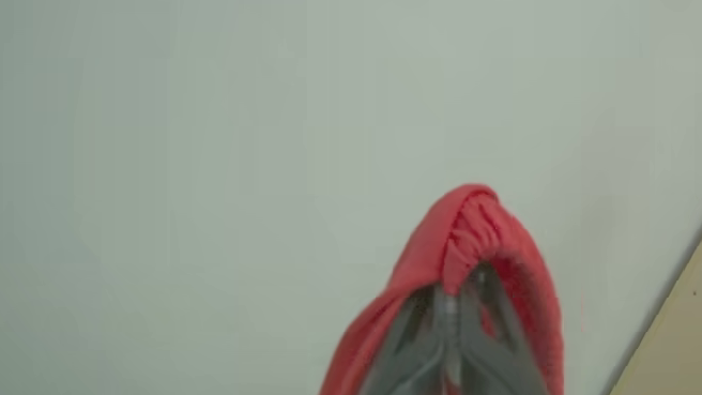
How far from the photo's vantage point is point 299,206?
1.585ft

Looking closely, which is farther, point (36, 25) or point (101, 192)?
point (101, 192)

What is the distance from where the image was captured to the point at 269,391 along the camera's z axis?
495mm

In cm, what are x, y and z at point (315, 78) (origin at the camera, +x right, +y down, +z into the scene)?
(-3.0, -10.8, 50.6)

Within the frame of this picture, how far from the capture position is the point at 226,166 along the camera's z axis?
49.8cm

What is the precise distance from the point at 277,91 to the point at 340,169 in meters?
0.09

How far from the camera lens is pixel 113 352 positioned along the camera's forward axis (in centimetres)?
50.9

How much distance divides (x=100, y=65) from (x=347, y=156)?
0.21 metres

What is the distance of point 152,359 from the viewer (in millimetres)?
486

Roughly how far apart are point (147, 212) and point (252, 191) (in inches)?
4.01

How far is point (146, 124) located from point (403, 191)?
231mm

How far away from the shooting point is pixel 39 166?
1.513ft

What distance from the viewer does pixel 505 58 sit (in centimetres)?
49.8

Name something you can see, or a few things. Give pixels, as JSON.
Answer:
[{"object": "red band", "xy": [461, 222]}]

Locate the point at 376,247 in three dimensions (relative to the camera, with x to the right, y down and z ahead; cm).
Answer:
(2.4, 4.8, 49.6)

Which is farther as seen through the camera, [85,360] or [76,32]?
[85,360]

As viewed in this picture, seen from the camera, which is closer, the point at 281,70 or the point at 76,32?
the point at 76,32

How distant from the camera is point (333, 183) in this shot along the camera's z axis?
48.6 centimetres
